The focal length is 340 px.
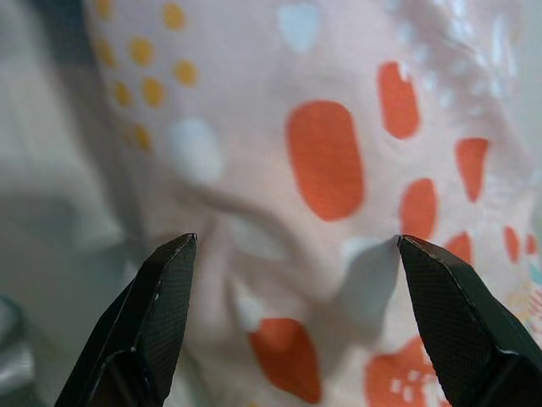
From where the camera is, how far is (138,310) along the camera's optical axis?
0.242 ft

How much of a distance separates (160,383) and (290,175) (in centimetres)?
6.2

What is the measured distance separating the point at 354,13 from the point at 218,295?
0.093m

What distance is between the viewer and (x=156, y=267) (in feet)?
0.280

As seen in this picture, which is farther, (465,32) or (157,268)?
(465,32)

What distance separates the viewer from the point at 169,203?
0.346 ft

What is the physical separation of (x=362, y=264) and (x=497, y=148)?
0.070 metres

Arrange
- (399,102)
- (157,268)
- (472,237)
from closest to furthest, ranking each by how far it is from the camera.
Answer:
(157,268) → (399,102) → (472,237)

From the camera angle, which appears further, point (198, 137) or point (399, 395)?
point (399, 395)

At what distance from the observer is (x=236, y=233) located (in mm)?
105

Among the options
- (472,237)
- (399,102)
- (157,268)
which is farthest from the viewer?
(472,237)

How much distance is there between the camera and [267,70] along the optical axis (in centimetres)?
9.2

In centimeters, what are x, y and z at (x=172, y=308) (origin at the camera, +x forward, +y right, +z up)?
(8.7, -2.5, -2.7)

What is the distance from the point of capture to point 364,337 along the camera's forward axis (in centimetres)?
11.8

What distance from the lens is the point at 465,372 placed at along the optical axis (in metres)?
0.075

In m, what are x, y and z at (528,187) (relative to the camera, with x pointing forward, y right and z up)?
(0.141, 0.104, 0.005)

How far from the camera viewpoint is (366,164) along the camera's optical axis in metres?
0.105

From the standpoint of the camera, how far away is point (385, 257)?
0.115 meters

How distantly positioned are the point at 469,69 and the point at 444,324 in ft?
0.269

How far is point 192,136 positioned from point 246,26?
0.103 feet

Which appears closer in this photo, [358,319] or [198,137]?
[198,137]

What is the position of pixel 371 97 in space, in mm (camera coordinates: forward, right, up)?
(102, 29, 30)

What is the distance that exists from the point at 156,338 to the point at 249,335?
0.045 metres
